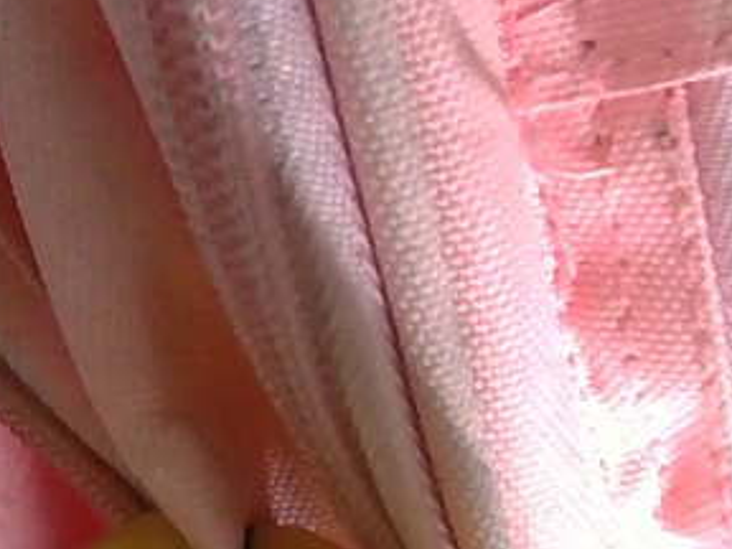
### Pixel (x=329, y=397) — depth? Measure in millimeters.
82 millimeters

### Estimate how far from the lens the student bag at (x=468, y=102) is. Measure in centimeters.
8.0 centimeters

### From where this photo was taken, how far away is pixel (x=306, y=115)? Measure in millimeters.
74 millimeters

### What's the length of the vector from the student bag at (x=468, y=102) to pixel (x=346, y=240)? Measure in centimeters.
1.5 centimeters

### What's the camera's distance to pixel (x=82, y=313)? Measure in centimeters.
8.0 centimeters

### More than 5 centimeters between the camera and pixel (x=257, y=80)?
yes

